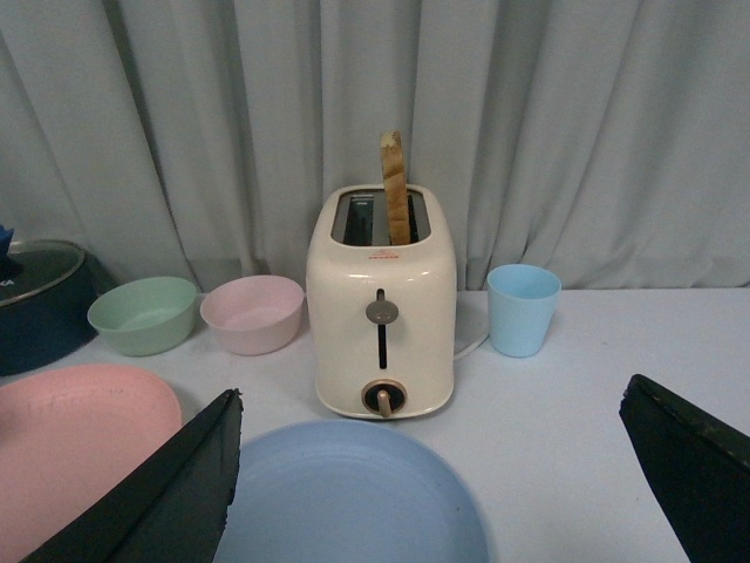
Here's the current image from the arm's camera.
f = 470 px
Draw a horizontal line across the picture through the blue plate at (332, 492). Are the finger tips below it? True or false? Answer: False.
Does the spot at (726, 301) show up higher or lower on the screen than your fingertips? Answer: In the image, the spot at (726, 301) appears higher than the fingertips.
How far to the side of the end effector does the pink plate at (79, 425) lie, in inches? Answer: Estimate: 11.1 in to the left.
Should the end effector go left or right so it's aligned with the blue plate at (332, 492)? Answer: The answer is left.
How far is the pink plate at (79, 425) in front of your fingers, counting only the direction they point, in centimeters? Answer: Roughly 22.9 cm ahead of the tips.
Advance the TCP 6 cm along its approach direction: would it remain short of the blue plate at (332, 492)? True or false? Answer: true
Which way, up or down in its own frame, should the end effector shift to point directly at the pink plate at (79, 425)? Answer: Go down.
